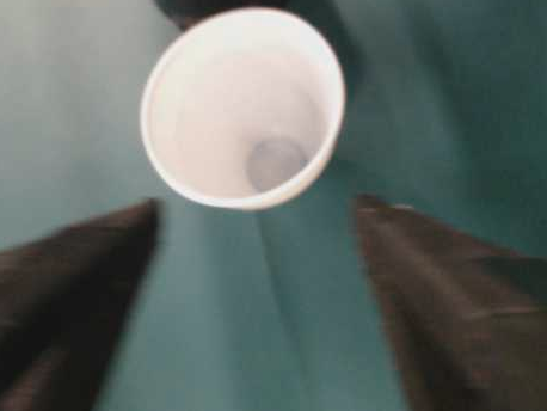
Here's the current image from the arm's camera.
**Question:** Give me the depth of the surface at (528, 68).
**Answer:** Roughly 339 mm.

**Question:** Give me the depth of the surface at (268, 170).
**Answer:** Roughly 348 mm.

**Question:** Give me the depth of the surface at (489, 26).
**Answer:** Roughly 348 mm.

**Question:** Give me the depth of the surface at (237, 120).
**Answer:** Roughly 343 mm.

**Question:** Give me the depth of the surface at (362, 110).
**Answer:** Roughly 349 mm.

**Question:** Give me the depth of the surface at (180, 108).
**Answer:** Roughly 315 mm.

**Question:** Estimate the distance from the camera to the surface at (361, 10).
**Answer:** Roughly 363 mm.

